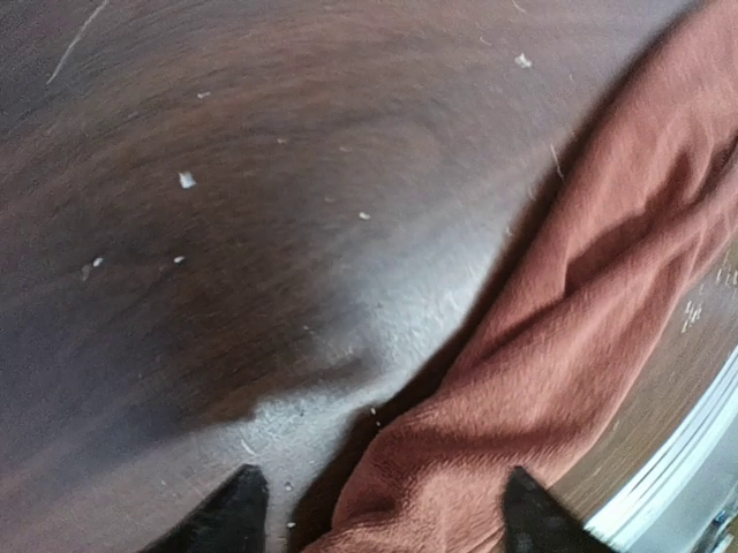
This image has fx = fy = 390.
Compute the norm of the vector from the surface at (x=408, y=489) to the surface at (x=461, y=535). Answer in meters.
Just about 0.043 m.
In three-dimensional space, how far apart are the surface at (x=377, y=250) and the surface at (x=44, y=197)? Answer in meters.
~0.101 m
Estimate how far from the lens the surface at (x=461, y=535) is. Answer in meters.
Depth: 0.128 m.
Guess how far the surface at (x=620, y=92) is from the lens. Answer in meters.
Approximately 0.140 m.
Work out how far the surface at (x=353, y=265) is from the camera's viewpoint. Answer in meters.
I'd estimate 0.115 m.
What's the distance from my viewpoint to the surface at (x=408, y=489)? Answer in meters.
Somewhere near 0.112 m.
